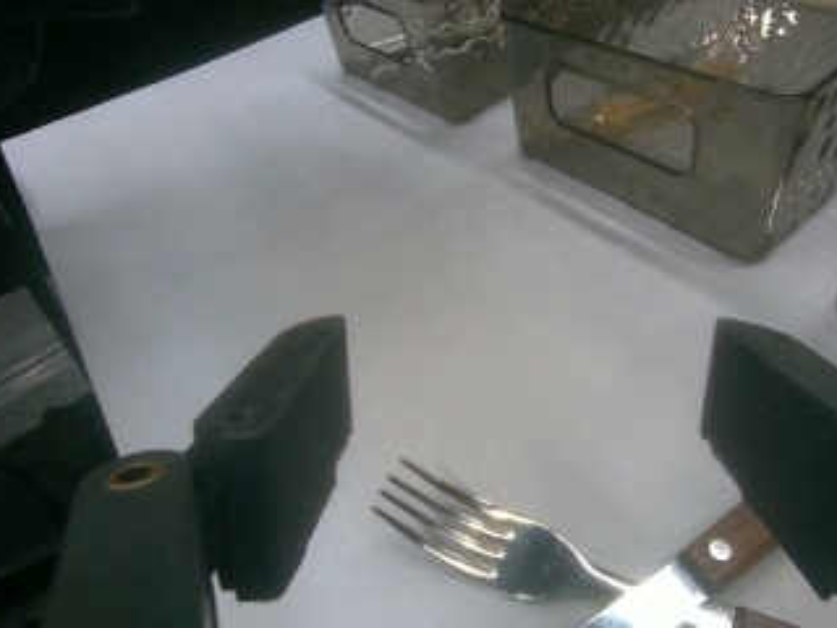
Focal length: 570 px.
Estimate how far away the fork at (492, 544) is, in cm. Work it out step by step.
Actual size ≈ 7.8 cm
Opposite edges: (382, 489), (599, 598)
Apparent size = √((599 - 382)² + (598 - 489)²) = 243 px
Depth = focal length × actual size / apparent size = 570 × 7.8 / 243 = 18.3 cm
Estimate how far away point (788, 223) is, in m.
0.24
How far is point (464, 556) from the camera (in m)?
0.18
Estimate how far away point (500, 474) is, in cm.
19.5
